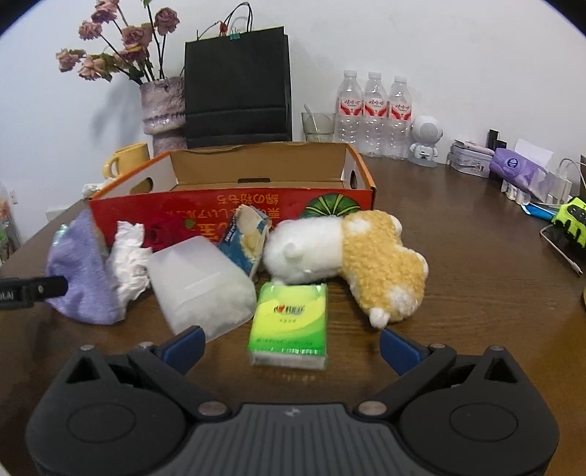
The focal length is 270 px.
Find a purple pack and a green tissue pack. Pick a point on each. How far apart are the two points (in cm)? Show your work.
Purple pack: pixel (509, 164), depth: about 43.4 cm
Green tissue pack: pixel (288, 333), depth: about 17.1 cm
Offset in the image plane: about 55.1 cm
Depth offset = 43.4 - 17.1 = 26.3 cm
Straight-line distance = sqrt(offset in the image plane^2 + depth offset^2) = sqrt(55.1^2 + 26.3^2) = 61.1 cm
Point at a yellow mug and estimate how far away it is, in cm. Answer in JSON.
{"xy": [133, 156], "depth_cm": 54.2}
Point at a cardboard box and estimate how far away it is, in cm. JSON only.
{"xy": [218, 177], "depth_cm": 46.6}
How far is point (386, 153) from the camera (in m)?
0.64
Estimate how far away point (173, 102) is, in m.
0.55
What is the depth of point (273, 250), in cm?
21.4
